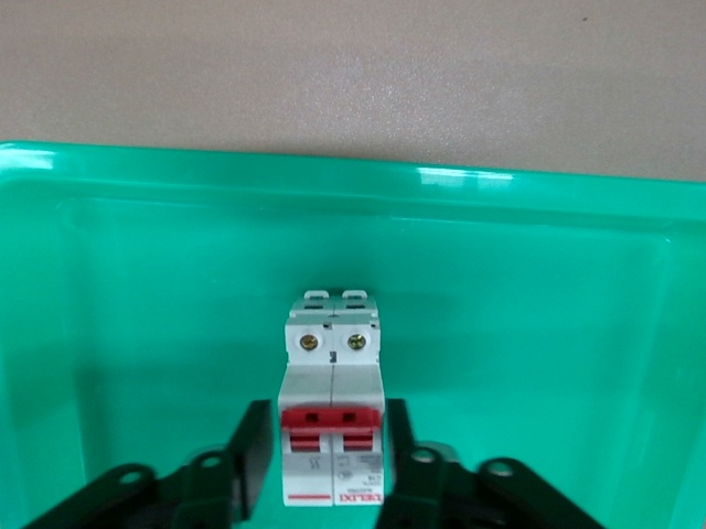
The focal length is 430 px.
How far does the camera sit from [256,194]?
166 mm

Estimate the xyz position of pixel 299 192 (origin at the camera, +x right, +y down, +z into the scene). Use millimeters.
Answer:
(-21, -28, 163)

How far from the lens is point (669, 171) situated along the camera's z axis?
0.186 meters

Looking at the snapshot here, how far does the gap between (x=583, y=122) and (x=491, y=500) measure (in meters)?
0.156

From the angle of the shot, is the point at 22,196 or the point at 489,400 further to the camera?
the point at 489,400

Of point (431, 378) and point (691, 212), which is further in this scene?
point (431, 378)

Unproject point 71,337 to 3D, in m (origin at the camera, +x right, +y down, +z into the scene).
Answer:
(-0.139, 0.035, 0.207)

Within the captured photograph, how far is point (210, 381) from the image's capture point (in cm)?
21.4

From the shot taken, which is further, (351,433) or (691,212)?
(691,212)

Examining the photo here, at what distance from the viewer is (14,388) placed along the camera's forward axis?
187 mm

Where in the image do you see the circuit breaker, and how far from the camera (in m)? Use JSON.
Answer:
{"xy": [332, 414], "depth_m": 0.139}

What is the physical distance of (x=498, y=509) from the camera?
99 mm

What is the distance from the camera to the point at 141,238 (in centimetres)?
19.5

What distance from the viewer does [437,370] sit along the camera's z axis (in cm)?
21.2

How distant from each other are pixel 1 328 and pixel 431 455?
7.22 inches

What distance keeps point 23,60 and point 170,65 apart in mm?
61

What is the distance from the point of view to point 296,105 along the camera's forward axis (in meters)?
0.180

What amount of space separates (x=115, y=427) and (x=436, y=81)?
231 millimetres
